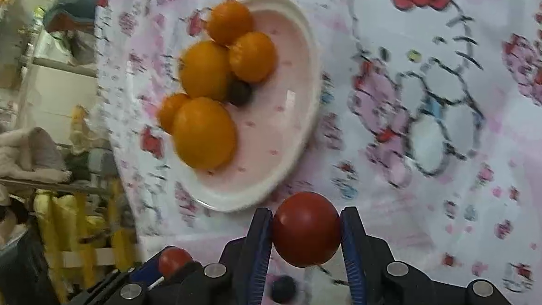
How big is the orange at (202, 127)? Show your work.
Physical size ~ 6.4 cm
Edges: (196, 98), (212, 169)
Size in pixels = sqrt((212 - 196)**2 + (169 - 98)**2) = 73 px
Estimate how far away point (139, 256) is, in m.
1.277
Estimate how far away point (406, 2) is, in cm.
16.8
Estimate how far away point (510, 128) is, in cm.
13.4
